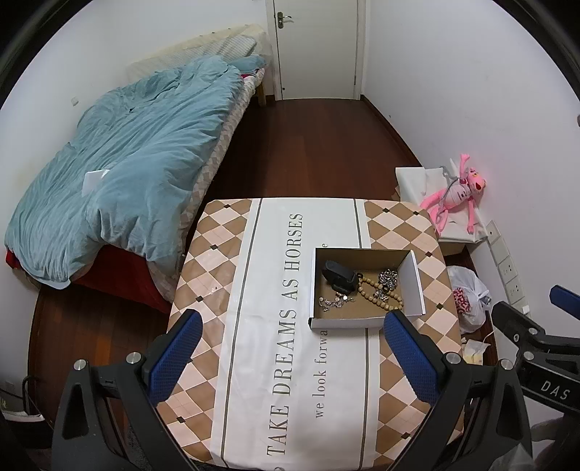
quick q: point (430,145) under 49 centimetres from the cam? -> no
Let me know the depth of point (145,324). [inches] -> The estimated depth of point (145,324) from the camera is 32.1 inches.
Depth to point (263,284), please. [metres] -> The distance from the camera to point (263,284) is 0.410 metres.
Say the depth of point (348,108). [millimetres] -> The distance between the lens and point (348,108) is 1880 millimetres.
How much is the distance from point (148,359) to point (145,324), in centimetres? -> A string stretched from point (148,359) to point (145,324) would measure 101.7 centimetres.
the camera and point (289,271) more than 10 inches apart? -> yes
